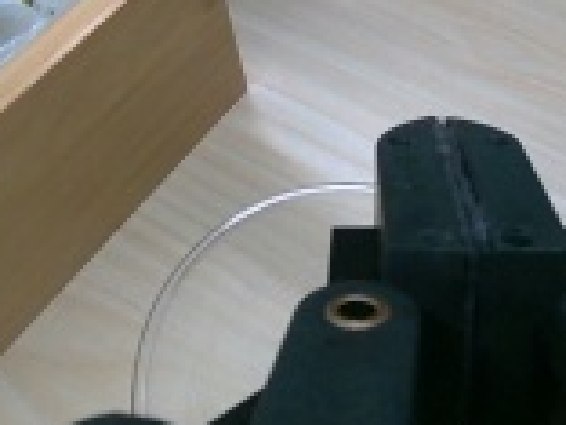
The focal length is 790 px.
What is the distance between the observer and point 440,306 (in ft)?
0.260

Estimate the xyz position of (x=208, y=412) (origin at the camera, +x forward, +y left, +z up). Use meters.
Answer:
(0.234, 0.020, -0.056)

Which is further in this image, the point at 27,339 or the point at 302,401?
the point at 27,339

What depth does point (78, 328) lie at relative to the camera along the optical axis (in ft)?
0.834

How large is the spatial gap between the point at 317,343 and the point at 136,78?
0.613 feet

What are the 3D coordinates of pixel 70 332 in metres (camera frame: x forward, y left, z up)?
(0.254, 0.064, -0.036)

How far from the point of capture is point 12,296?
0.801 ft

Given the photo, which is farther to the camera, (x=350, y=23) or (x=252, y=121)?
(x=350, y=23)

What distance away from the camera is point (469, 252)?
0.077 metres

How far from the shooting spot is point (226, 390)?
23.7 cm

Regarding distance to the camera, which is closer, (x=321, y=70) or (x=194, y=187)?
(x=194, y=187)

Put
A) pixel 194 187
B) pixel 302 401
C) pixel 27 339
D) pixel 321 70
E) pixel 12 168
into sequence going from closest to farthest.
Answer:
pixel 302 401, pixel 12 168, pixel 27 339, pixel 194 187, pixel 321 70

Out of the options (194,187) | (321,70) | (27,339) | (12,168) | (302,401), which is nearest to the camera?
(302,401)

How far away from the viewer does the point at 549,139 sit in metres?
0.267

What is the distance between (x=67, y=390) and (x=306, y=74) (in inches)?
5.36

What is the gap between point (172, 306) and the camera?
0.832 ft

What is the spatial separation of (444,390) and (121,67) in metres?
0.176

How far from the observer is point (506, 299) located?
3.04 inches

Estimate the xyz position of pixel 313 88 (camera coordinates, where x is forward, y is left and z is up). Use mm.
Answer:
(293, -12, 46)

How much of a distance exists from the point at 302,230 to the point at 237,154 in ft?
0.131

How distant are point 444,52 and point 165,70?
0.109m

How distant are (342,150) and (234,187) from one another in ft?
0.130

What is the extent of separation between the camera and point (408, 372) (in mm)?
63
